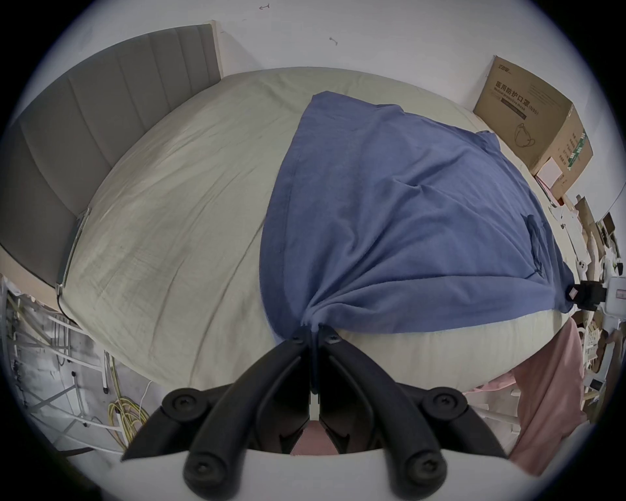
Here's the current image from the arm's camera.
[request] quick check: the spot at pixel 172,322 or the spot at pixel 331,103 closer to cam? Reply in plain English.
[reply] The spot at pixel 172,322 is nearer.
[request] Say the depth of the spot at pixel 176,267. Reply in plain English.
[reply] Looks like 5.8 in.
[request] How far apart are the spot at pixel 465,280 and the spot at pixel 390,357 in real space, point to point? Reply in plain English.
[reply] It comes to 4.5 in.
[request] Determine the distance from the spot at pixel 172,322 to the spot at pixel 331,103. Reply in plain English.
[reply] About 18.2 in apart.
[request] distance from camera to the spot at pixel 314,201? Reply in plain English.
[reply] Around 7.3 in.
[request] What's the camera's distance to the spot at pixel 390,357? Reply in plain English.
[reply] Close to 5.3 in.
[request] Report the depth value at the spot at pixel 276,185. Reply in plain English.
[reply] Looks like 7.6 in.
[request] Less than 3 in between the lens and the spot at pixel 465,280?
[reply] No
